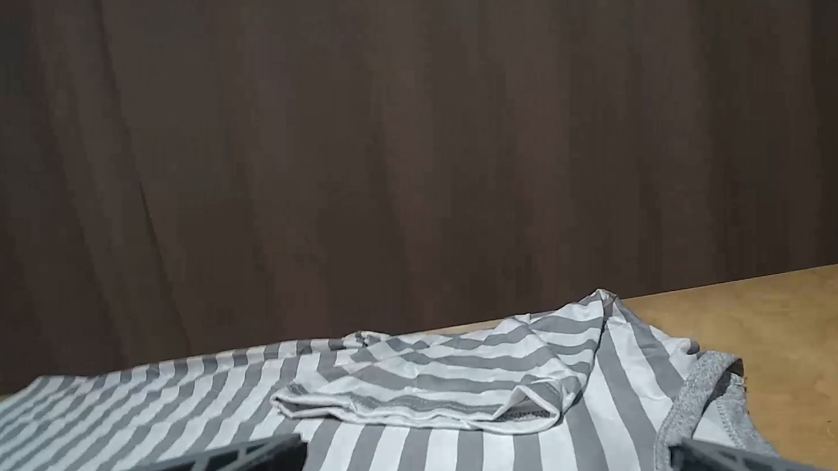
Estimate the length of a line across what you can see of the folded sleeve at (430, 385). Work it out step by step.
Real size ≈ 21.4 cm
Edge pixels: (283, 412), (593, 357)
Apparent size = √((593 − 283)² + (412 − 357)²) = 315 px
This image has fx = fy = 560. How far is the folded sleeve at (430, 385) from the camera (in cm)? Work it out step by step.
Depth = focal length × real size ÷ apparent size = 560 × 21.4 ÷ 315 = 38.0 cm
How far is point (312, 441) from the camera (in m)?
0.34
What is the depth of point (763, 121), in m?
0.92
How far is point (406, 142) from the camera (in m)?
0.94
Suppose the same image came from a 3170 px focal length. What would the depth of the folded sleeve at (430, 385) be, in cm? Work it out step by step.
Depth = focal length × real size ÷ apparent size = 3170 × 21.4 ÷ 315 = 215.4 cm
